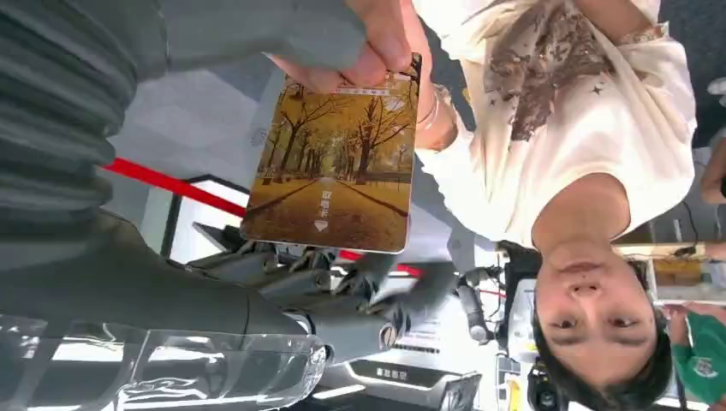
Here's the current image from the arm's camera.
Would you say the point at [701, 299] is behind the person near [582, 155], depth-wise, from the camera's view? yes
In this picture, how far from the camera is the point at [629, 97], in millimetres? about 662 millimetres
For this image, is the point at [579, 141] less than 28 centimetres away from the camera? no
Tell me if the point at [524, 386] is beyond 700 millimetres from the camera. yes
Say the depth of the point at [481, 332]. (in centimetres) about 180.8 centimetres
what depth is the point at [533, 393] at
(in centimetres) about 168.9 centimetres
